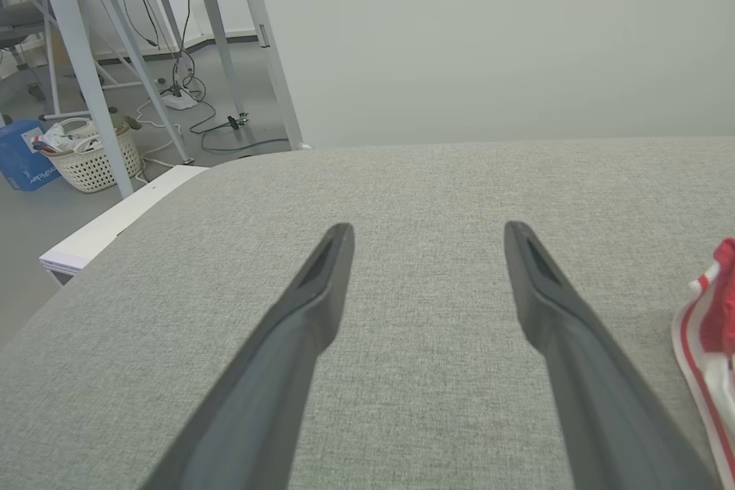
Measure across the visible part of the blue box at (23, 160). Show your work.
Actual span ≈ 22.5 cm
Edge pixels: (8, 124), (36, 189)
Span in the image = sqrt((36 - 8)^2 + (189 - 124)^2) = 71 px
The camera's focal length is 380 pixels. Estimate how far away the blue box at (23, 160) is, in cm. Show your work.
Depth = focal length * actual span / span in the image = 380 * 22.5 / 71 = 120.4 cm
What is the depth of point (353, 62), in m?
0.62
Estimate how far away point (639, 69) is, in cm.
55.4
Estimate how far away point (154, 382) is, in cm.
21.0
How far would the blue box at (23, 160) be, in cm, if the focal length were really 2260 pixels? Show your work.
Depth = focal length * actual span / span in the image = 2260 * 22.5 / 71 = 716.2 cm
